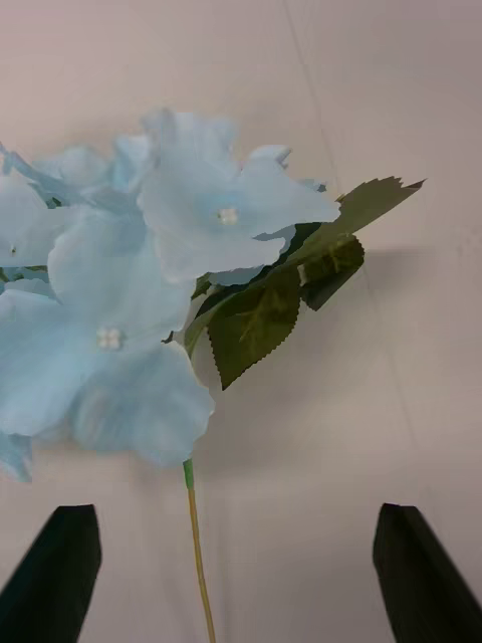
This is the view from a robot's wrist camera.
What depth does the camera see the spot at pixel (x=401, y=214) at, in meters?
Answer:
0.215 meters
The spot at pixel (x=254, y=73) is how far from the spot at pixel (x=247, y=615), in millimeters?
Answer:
283 millimeters
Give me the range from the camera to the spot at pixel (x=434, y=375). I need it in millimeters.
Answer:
211 millimeters
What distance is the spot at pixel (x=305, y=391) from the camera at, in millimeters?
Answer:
204 millimeters
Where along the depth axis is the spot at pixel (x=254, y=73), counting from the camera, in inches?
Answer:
8.4 inches
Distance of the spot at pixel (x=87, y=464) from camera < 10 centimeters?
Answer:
no
